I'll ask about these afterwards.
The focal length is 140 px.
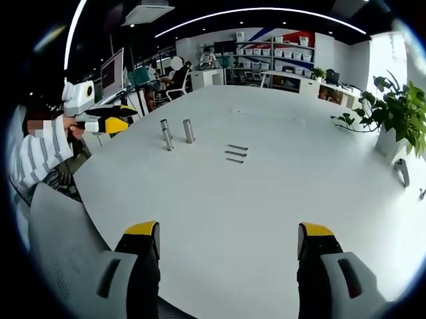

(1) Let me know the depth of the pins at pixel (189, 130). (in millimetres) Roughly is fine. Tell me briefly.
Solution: Looks like 352 mm.
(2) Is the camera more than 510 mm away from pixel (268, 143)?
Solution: no
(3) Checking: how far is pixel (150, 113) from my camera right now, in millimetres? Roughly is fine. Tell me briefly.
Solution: Estimated at 642 mm.
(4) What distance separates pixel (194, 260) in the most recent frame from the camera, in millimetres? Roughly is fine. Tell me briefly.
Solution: Looks like 155 mm.
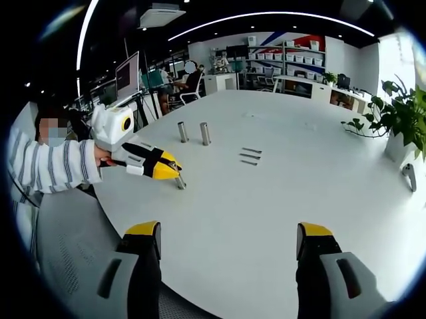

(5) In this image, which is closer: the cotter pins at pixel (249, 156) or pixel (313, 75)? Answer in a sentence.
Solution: The cotter pins at pixel (249, 156) are closest.
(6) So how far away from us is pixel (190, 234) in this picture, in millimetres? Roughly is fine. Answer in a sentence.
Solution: It's 198 mm away.
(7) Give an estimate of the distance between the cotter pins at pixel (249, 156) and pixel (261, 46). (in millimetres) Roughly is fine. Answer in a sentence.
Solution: That's roughly 5564 mm.
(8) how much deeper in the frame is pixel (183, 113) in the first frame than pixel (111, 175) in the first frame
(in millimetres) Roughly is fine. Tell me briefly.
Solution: Looks like 276 mm.
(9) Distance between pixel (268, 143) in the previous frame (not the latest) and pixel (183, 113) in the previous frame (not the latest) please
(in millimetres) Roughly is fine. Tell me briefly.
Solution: Approximately 403 mm.
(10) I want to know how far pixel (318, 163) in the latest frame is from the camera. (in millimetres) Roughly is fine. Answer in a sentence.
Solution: It's about 290 mm away.
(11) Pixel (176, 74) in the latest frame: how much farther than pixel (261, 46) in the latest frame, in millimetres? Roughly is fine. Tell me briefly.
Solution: Estimated 998 mm.
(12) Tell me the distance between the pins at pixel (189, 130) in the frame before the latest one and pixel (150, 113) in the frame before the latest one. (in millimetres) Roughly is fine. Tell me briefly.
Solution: Roughly 447 mm.
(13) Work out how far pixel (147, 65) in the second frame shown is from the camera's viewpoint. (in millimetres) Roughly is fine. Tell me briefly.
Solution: Somewhere near 1408 mm.
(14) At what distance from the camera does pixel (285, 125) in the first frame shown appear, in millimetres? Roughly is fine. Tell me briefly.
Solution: Estimated at 427 mm.
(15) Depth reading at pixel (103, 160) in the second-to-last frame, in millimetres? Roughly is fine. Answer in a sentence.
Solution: I'd estimate 361 mm.
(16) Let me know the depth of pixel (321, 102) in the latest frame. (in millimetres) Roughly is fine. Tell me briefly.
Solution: Depth: 757 mm.
